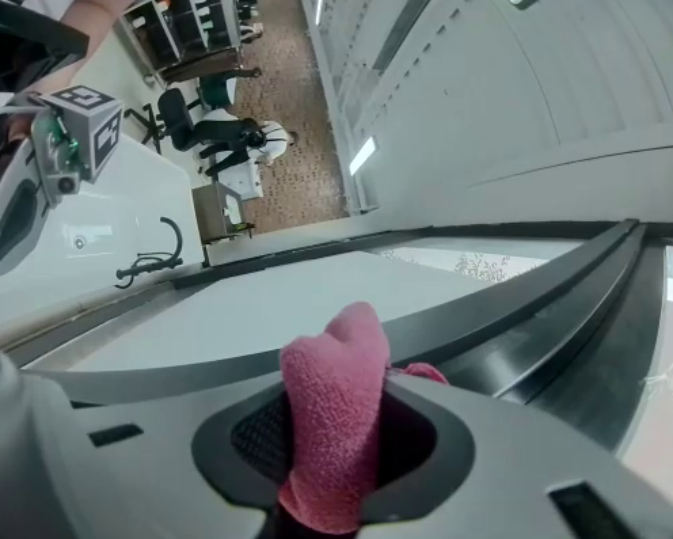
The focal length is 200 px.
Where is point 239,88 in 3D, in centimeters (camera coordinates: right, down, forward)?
(-192.6, -358.0, 304.5)

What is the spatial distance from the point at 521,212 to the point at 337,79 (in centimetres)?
431.0

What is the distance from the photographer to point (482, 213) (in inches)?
51.53

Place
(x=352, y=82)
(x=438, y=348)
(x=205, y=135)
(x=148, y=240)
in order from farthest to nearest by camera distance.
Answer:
(x=352, y=82)
(x=205, y=135)
(x=148, y=240)
(x=438, y=348)

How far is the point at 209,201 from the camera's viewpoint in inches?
57.57

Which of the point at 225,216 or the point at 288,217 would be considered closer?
the point at 225,216

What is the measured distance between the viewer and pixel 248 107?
3.153m

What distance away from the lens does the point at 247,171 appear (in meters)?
3.047

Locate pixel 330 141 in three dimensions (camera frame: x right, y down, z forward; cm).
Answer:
(-11.4, -240.7, 350.2)

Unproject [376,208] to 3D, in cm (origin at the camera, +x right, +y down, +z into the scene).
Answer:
(67.1, -102.3, 332.5)

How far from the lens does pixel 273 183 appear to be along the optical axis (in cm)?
343.6

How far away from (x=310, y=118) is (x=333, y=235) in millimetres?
2613

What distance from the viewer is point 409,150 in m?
2.116

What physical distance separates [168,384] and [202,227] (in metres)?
1.715

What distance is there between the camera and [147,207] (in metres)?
1.015

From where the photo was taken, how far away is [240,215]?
2085 millimetres

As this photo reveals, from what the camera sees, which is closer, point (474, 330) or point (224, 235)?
point (474, 330)

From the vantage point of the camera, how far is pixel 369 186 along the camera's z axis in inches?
133.88

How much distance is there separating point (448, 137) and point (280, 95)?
11.511 feet

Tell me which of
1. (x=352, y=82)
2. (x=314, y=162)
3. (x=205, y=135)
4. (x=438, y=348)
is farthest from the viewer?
(x=314, y=162)

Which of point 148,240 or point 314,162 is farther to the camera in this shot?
point 314,162

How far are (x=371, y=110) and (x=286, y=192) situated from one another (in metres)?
1.931

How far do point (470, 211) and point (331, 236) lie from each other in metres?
1.604
